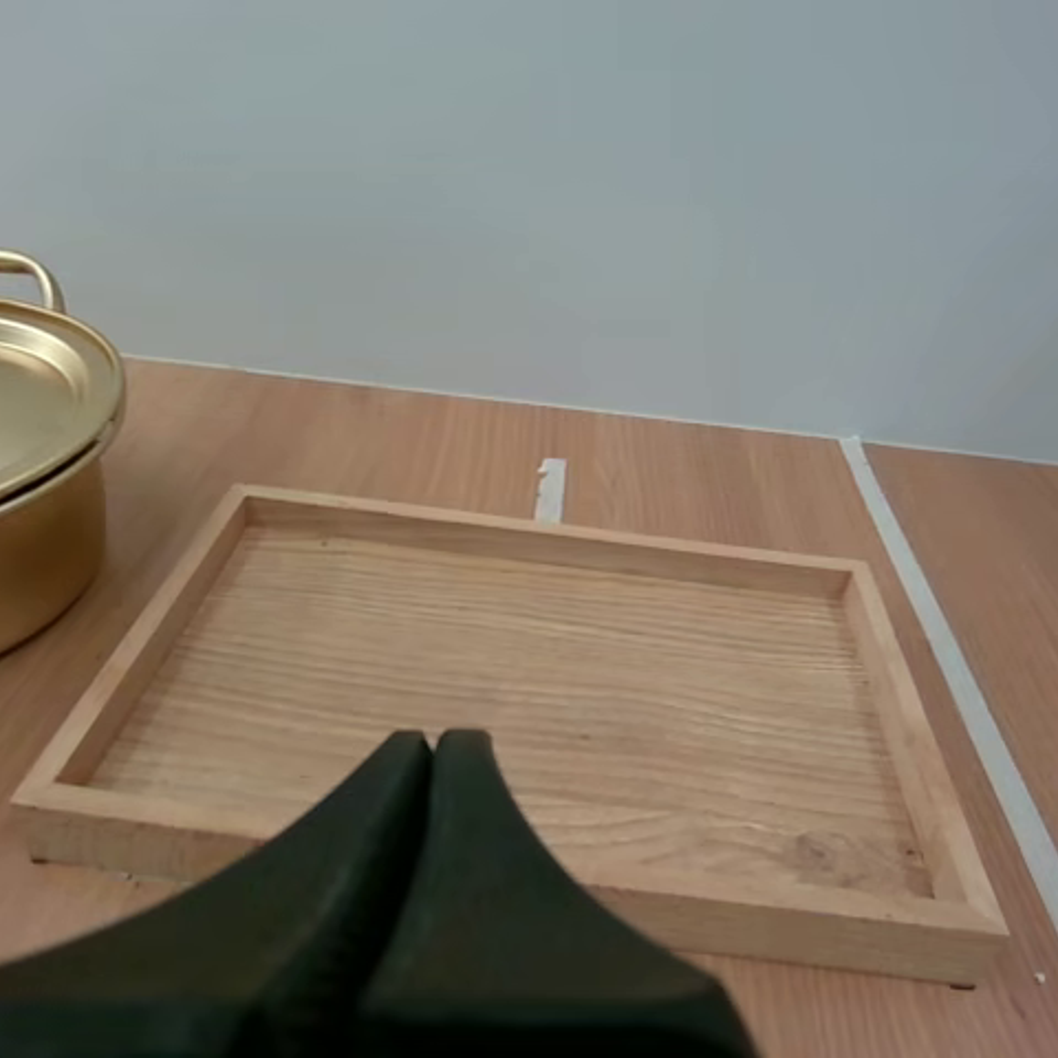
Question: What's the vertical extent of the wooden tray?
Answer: about 25 millimeters

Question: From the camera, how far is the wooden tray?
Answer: about 278 millimeters

